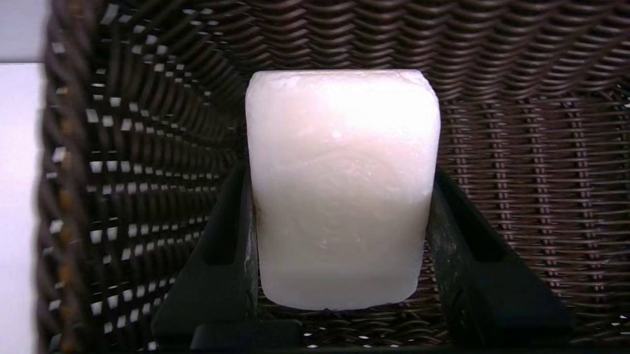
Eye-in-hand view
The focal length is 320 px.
[request] Find the true width of the white block.
[reply] 0.061 m
[request] What's the depth of the white block in this frame?
[reply] Its depth is about 0.104 m.
